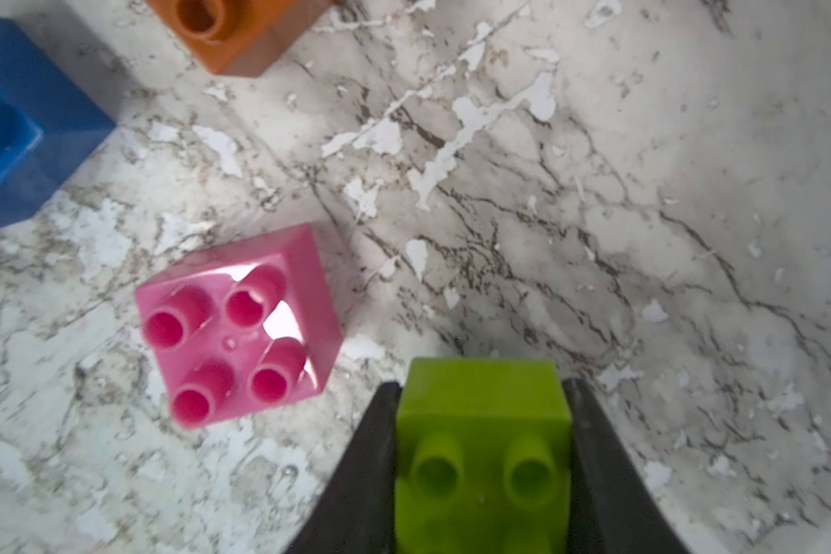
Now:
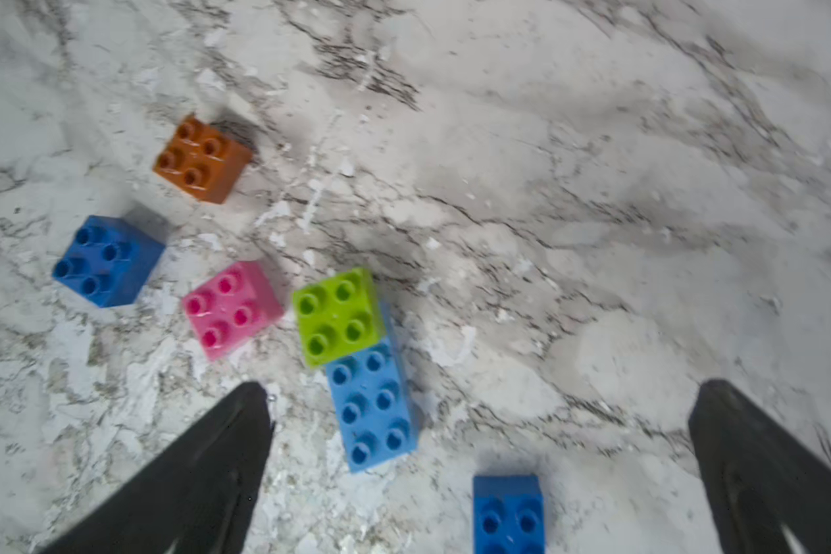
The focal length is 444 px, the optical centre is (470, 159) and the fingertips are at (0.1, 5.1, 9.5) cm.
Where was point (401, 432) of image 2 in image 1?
out of view
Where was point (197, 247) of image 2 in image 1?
[186, 150]
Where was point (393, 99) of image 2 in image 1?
out of view
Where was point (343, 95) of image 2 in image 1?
out of view
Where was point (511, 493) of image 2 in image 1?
out of view
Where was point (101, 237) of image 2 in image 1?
out of view
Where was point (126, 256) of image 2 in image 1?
[5, 149]
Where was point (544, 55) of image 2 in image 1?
out of view
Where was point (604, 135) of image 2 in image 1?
out of view
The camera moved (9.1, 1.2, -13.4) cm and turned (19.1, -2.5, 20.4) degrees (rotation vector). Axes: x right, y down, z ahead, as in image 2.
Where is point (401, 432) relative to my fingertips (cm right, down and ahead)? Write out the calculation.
In image 1: out of view, so can't triangulate
Depth by eye: about 19.6 cm
Right of the camera: about -3.1 cm
Down from the camera: about 11.3 cm
Offset = (right, down, depth) - fingertips = (-3.1, 11.3, 19.6) - (0.1, 5.1, 9.5) = (-3.2, 6.2, 10.1) cm
Would closing now pinch that exact spot? no
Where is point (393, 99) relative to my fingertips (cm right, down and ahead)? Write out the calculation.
In image 1: out of view, so can't triangulate
Depth by eye: about 25.0 cm
Right of the camera: about -4.4 cm
Down from the camera: about -3.2 cm
Offset = (right, down, depth) - fingertips = (-4.4, -3.2, 25.0) - (0.1, 5.1, 9.5) = (-4.5, -8.3, 15.5) cm
Would closing now pinch that exact spot? no
